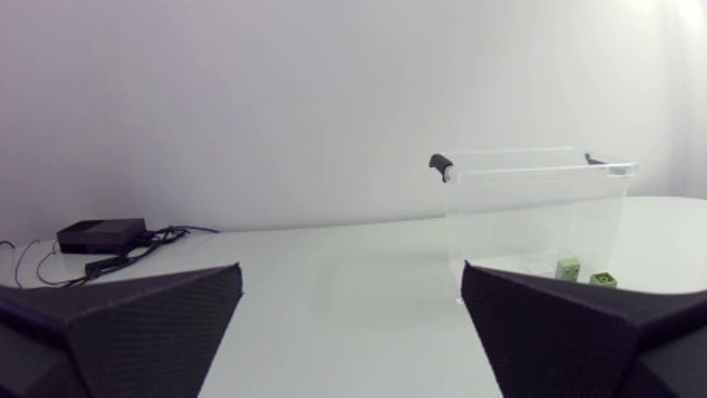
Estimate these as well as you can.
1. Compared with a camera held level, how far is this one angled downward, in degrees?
14
